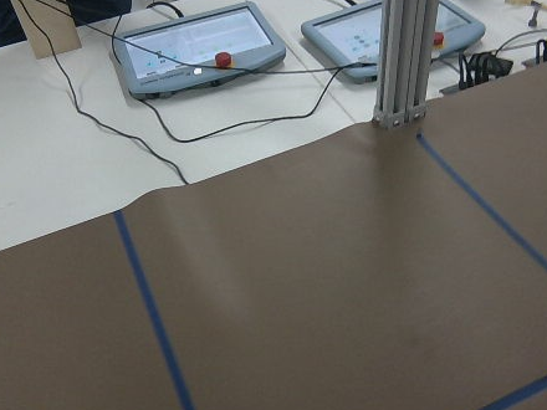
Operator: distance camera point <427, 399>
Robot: It's 523 millimeters away.
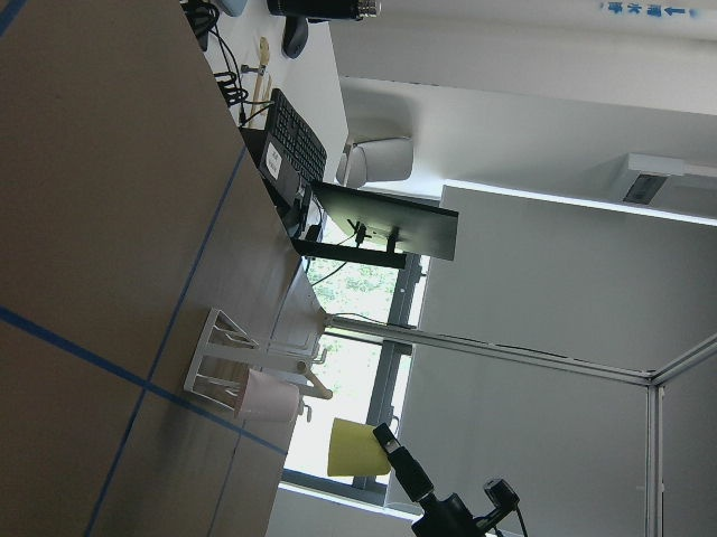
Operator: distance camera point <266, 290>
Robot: It's 1035 millimeters away.
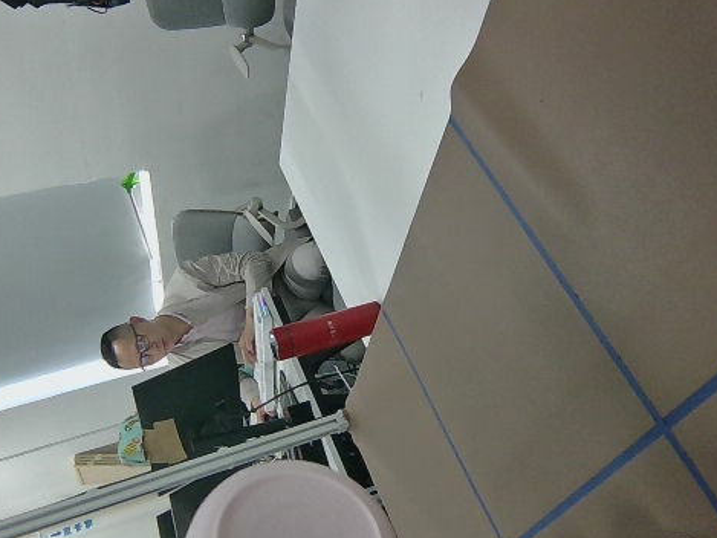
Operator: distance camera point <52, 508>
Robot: It's 1227 millimeters away.
